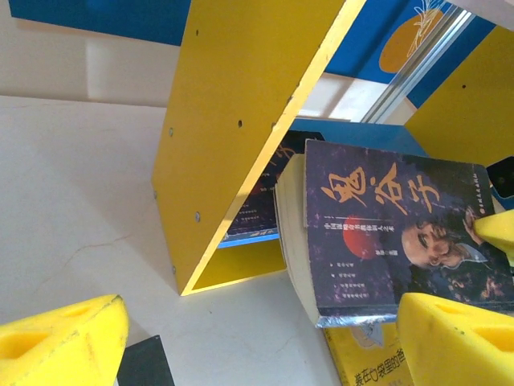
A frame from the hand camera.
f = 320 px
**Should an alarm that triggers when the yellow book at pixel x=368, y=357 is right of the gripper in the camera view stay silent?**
No

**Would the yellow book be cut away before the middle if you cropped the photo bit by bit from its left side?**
No

